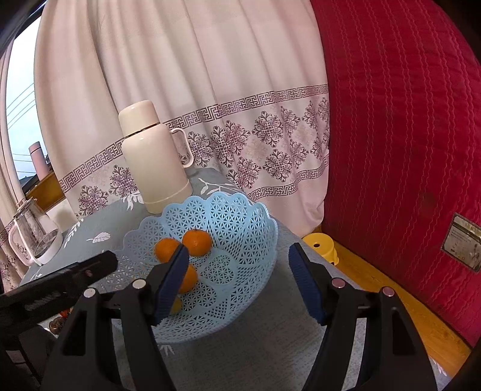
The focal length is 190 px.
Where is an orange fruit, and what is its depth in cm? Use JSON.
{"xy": [197, 241], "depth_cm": 22.8}
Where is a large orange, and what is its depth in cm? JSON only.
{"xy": [189, 280], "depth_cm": 18.6}
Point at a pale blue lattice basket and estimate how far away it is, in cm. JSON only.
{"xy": [237, 266], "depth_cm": 21.0}
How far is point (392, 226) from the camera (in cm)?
64.5
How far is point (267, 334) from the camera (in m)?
0.12
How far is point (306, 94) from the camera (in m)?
0.71
